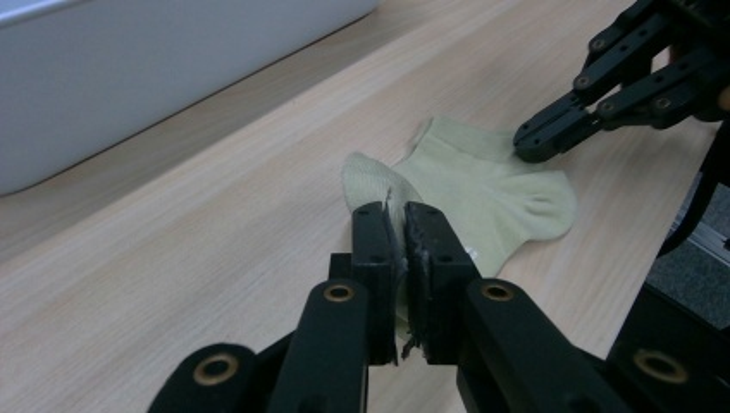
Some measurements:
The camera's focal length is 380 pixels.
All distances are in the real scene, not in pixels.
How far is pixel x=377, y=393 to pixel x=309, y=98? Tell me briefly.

Close to 17.2 cm.

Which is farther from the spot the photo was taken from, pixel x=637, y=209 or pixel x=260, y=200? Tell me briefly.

I'd go with pixel x=637, y=209.

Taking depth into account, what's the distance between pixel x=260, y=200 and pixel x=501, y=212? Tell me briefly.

Best guess: 13.2 cm.

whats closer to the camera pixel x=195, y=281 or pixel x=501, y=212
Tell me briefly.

It's pixel x=195, y=281.

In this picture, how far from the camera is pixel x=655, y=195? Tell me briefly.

23.7 cm.

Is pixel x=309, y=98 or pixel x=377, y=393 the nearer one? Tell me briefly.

Pixel x=377, y=393 is in front.

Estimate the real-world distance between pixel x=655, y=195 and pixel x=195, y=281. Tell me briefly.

Roughly 27.3 cm in a straight line.

